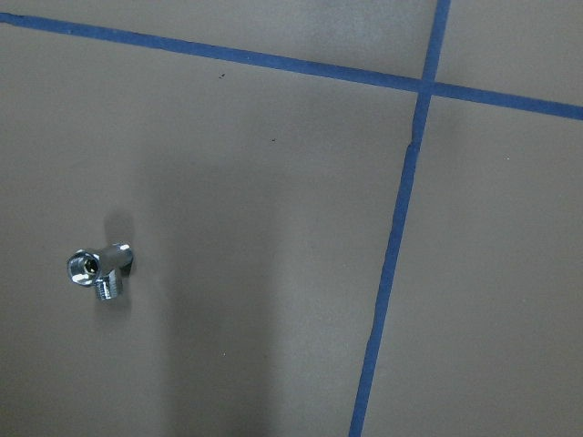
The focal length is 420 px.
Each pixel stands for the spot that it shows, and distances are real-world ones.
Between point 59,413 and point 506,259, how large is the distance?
1.298 feet

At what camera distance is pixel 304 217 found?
0.339 meters

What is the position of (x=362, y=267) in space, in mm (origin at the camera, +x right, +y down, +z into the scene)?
(56, 40, 339)

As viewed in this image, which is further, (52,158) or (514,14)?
(52,158)

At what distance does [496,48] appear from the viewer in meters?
0.321

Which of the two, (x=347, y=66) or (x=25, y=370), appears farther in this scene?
(x=25, y=370)

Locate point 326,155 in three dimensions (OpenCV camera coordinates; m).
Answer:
(0.027, -0.049, 0.335)

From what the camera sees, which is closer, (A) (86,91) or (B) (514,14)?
(B) (514,14)

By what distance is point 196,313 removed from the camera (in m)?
0.350

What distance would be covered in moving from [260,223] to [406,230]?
0.117 metres

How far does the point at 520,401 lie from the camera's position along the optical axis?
0.339 meters

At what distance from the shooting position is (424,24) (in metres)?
0.323

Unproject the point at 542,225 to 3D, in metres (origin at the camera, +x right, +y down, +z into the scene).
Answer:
(0.195, 0.006, 0.328)

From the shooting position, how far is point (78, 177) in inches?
13.71

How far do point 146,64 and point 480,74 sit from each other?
0.263m

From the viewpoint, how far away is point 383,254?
0.337 metres

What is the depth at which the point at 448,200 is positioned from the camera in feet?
1.087

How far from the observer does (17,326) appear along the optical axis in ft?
1.181

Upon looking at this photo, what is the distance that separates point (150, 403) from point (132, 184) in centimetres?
18.7

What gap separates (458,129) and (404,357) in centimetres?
18.6

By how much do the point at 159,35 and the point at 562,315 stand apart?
1.279ft
